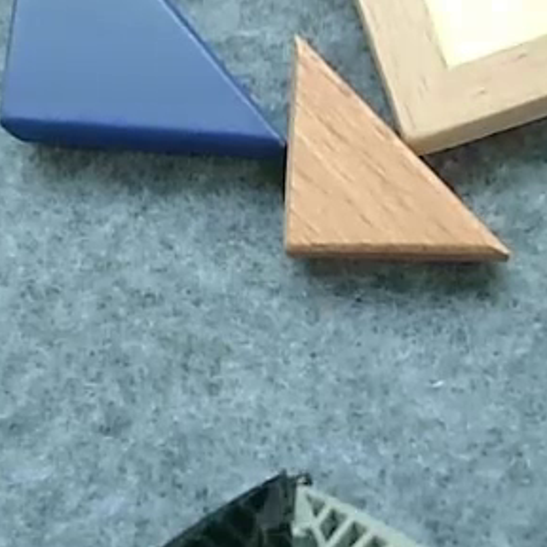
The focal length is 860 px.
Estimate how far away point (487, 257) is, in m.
0.13
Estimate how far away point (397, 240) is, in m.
0.13
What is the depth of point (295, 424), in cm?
13.7
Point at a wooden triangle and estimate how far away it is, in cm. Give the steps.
Pixel: (359, 185)
Edges: (293, 254), (403, 144)
Span in pixels = √((403 - 293)² + (254 - 144)²) = 156 px
True span ≈ 2.3 cm
Distance = focal length × true span / span in pixels = 860 × 2.3 / 156 = 12.7 cm
